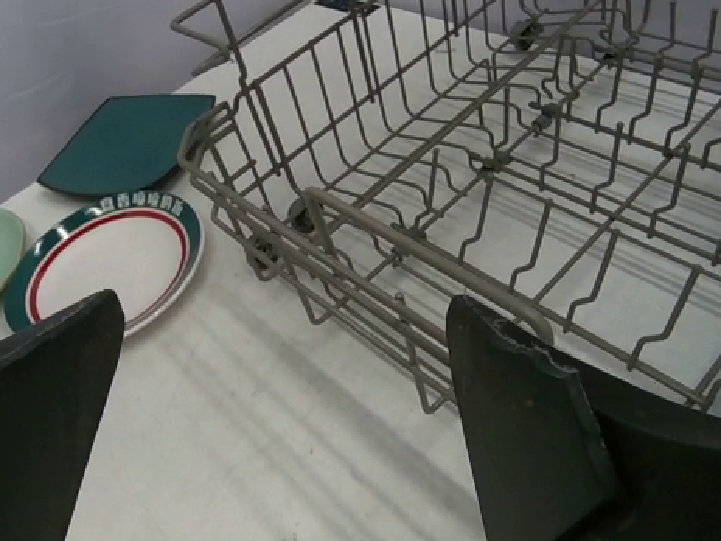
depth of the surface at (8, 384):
9.0cm
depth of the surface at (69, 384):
11.4cm
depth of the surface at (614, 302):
45.2cm
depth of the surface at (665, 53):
60.2cm
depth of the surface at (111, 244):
59.3cm
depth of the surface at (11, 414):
9.1cm
